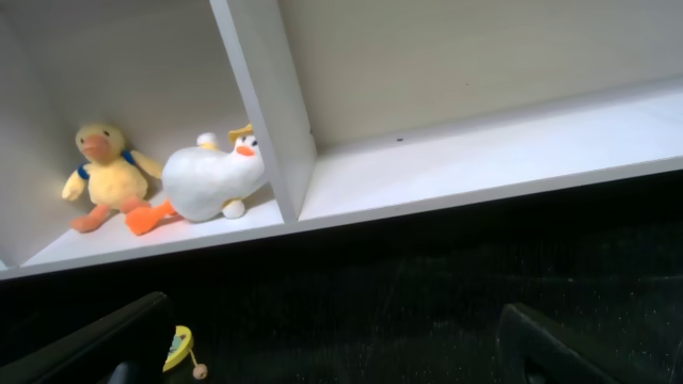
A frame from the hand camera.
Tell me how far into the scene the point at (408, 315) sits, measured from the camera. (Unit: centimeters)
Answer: around 31.0cm
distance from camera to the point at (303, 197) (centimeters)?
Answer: around 35.5cm
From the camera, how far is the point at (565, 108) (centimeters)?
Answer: around 42.6cm
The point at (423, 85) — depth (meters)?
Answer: around 0.454m
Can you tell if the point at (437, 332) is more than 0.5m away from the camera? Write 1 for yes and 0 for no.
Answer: 0
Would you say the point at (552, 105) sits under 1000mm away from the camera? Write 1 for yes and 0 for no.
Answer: 1
